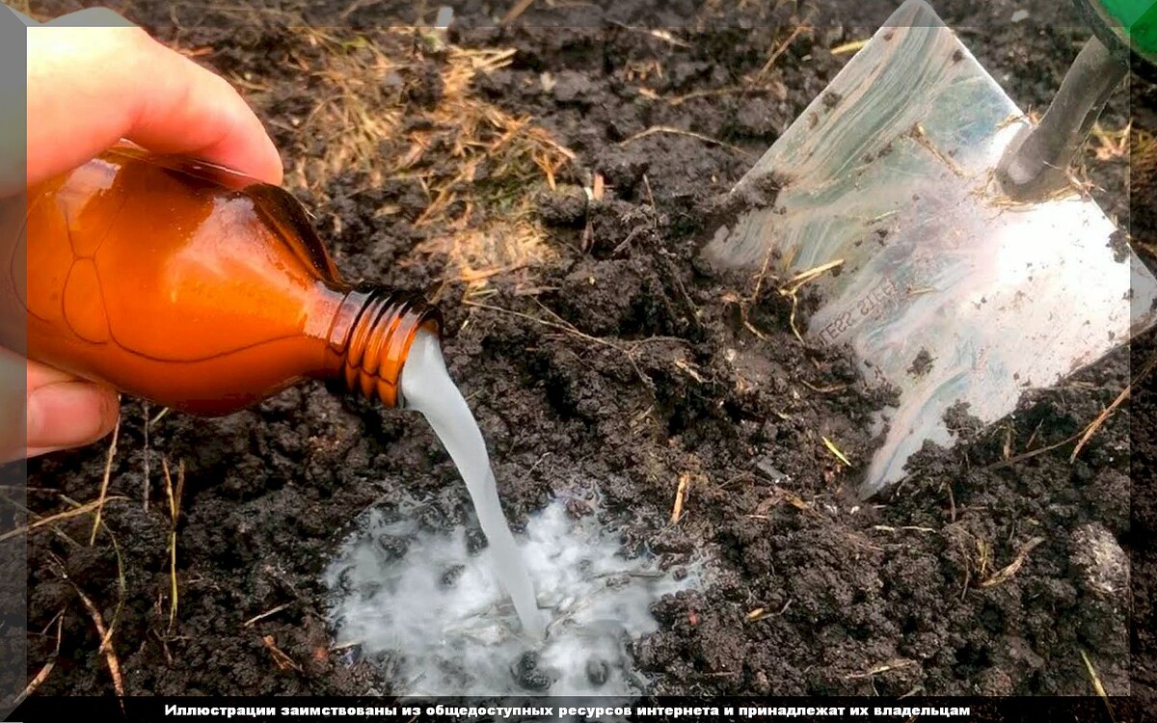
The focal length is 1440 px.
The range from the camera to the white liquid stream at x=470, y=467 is 12 inches.
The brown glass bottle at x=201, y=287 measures 2 inches across.
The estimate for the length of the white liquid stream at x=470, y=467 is 3 inches.
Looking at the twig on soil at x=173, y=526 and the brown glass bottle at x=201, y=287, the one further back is the twig on soil.
